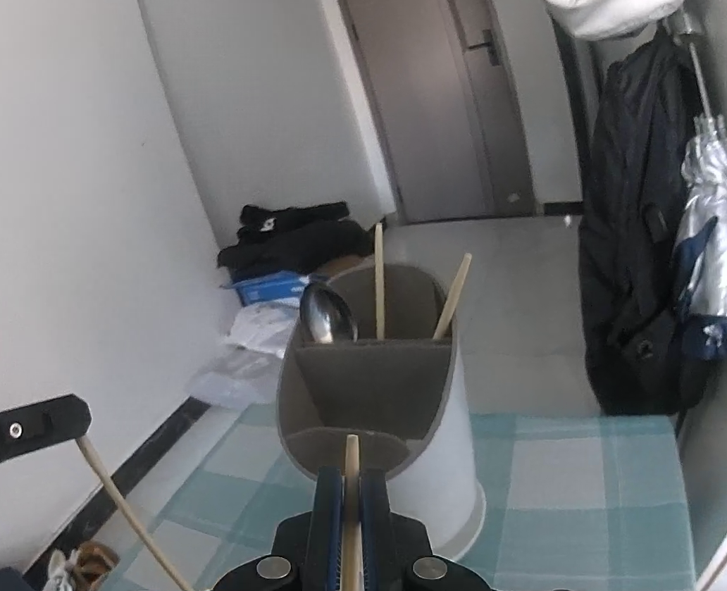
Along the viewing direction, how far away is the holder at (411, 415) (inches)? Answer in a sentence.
The camera sees the holder at (411, 415) at a depth of 9.6 in.
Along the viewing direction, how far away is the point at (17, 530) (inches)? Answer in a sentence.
The camera sees the point at (17, 530) at a depth of 26.8 in.
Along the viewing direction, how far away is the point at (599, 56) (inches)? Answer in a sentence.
The camera sees the point at (599, 56) at a depth of 29.6 in.
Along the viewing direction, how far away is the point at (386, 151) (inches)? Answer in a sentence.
The camera sees the point at (386, 151) at a depth of 98.6 in.
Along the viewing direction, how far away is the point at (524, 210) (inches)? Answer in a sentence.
The camera sees the point at (524, 210) at a depth of 91.5 in.
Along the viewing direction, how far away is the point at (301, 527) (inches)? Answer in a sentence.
The camera sees the point at (301, 527) at a depth of 3.4 in.
